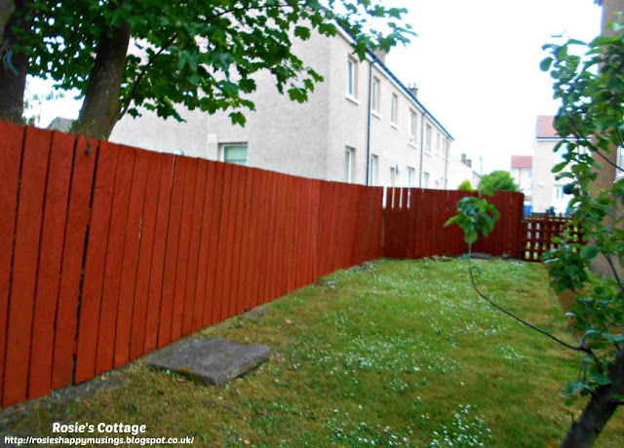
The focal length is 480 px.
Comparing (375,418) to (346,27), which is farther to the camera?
(346,27)

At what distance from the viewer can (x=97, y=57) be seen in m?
5.22

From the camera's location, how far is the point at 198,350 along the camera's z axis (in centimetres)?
466

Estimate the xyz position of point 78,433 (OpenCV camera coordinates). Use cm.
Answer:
(-151, 136, 312)

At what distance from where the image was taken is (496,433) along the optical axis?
3504 millimetres

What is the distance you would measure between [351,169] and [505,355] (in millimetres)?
10387

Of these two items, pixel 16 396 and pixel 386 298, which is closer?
pixel 16 396

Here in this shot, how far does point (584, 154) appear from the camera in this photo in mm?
2936

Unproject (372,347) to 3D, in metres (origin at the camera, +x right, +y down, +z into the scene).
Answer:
(0.66, 1.33, 5.21)

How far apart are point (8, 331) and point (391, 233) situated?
10.7m

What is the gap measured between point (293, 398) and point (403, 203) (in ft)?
31.7

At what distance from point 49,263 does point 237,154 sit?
1131 centimetres

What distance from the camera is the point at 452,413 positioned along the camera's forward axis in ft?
12.4

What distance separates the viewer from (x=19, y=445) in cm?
292

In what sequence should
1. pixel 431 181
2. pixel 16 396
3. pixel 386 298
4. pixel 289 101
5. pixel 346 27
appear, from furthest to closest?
pixel 431 181 → pixel 289 101 → pixel 386 298 → pixel 346 27 → pixel 16 396

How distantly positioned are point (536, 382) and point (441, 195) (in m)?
9.20

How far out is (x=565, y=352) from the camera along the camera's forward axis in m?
5.36

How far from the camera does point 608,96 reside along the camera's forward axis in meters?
2.62

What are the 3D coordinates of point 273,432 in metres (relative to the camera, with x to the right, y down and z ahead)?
(-0.27, 1.46, 3.38)

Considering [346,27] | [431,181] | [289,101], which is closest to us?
[346,27]

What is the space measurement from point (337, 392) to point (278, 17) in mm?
4669

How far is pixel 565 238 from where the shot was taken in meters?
3.10
